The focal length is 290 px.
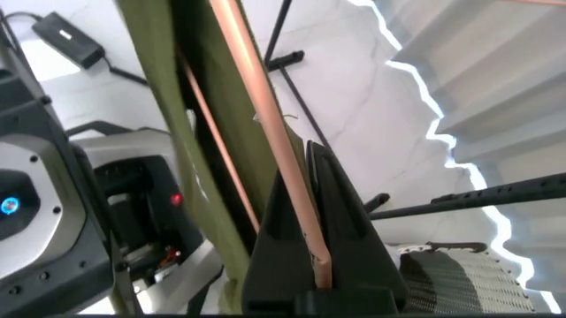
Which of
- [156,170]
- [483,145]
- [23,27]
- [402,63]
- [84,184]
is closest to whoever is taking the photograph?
[84,184]

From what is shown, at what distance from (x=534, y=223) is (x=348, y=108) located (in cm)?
96.0

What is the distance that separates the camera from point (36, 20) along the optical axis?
1001mm

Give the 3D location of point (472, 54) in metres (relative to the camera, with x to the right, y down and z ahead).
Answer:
(0.801, -0.439, 1.169)

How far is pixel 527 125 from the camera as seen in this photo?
1.045 meters

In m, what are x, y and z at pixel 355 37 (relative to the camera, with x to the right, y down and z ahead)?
(0.367, -0.600, 1.390)

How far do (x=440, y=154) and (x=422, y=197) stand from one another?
249 mm

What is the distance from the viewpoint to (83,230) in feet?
0.994

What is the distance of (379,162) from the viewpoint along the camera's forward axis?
123.6 cm

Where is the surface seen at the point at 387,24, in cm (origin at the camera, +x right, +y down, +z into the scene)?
(55.0, -69.3, 144.4)

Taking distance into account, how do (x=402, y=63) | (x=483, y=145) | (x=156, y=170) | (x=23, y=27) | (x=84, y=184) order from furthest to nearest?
(x=402, y=63) → (x=483, y=145) → (x=23, y=27) → (x=156, y=170) → (x=84, y=184)

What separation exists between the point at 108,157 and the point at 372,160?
98.1 centimetres

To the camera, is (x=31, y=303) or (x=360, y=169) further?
(x=360, y=169)

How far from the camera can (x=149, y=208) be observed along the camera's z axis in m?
0.787

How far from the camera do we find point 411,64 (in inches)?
54.75

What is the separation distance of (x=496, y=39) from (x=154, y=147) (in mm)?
1283

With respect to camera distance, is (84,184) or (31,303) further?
(84,184)

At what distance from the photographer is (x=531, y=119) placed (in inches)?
40.57

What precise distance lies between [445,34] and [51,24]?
1529mm

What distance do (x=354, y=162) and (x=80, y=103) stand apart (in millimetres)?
1052

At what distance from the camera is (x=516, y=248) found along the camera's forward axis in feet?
4.156

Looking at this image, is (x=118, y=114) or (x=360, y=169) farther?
(x=360, y=169)

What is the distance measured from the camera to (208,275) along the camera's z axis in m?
0.734
